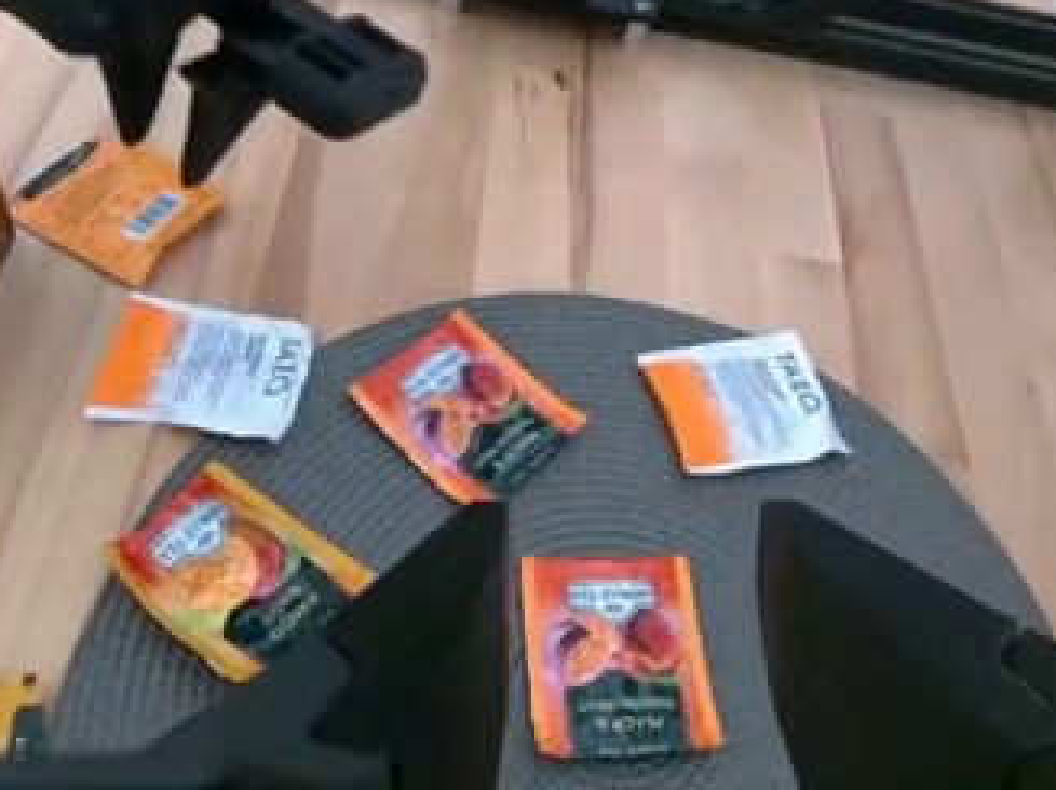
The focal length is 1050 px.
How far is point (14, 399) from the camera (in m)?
0.401
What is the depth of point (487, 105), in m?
0.549
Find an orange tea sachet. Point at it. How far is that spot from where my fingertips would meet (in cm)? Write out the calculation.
Where the fingertips would meet: at (640, 555), depth ≈ 11.0 cm
Orange tea sachet: at (610, 620), depth ≈ 38.7 cm
Ahead = object depth - fingertip depth = 38.7 - 11.0 = 27.7 cm
Right of the fingertips ≈ 1.5 cm
Down from the fingertips ≈ 7.2 cm
Straight-line distance = sqrt(ahead^2 + right^2 + down^2) = sqrt(27.7^2 + 1.5^2 + 7.2^2) = 28.7 cm
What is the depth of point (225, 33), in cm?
36.4
